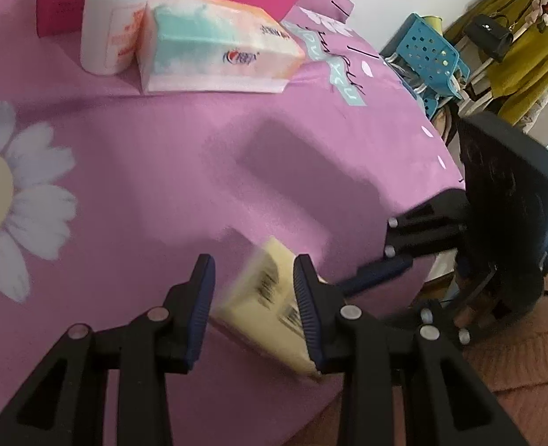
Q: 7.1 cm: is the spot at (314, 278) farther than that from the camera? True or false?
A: True
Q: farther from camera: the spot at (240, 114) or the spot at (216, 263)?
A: The spot at (240, 114)
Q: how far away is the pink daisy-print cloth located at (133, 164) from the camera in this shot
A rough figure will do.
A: 14 cm
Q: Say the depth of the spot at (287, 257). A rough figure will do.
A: 14 cm
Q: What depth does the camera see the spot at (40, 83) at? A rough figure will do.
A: 12 cm
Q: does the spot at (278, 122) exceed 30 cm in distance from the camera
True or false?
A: False
